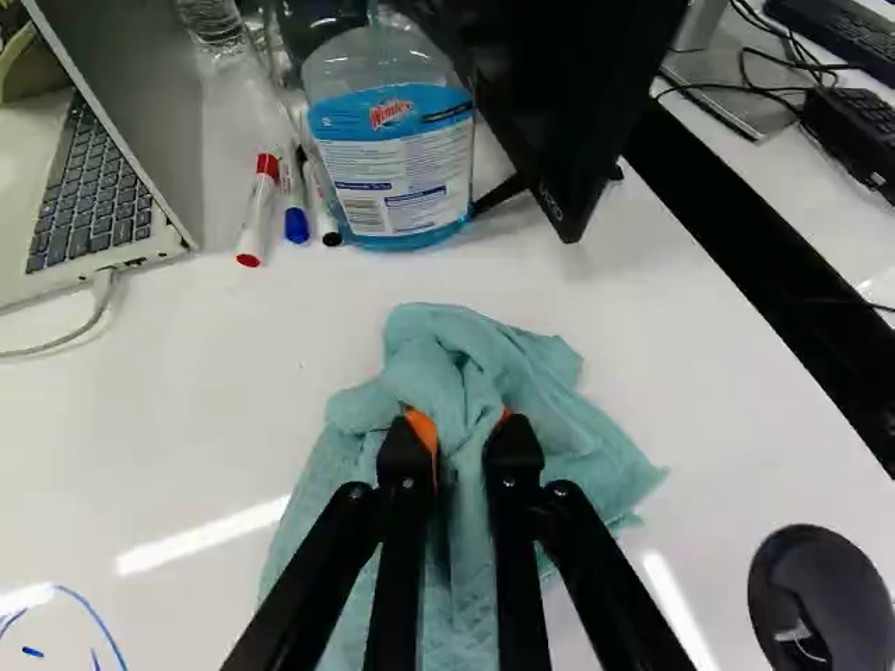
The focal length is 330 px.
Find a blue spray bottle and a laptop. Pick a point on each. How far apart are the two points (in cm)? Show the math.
Blue spray bottle: pixel (392, 154), depth ≈ 19.8 cm
Laptop: pixel (98, 181), depth ≈ 29.5 cm
Offset in the image plane ≈ 29.4 cm
Depth offset = 29.5 - 19.8 = 9.7 cm
Straight-line distance = sqrt(offset in the image plane^2 + depth offset^2) = sqrt(29.4^2 + 9.7^2) = 31.0 cm
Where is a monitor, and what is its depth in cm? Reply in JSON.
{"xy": [561, 99], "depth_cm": 18.3}
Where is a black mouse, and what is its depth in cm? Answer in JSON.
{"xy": [820, 600], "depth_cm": 17.7}
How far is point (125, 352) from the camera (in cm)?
23.8
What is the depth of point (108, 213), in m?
0.277
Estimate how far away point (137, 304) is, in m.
0.255
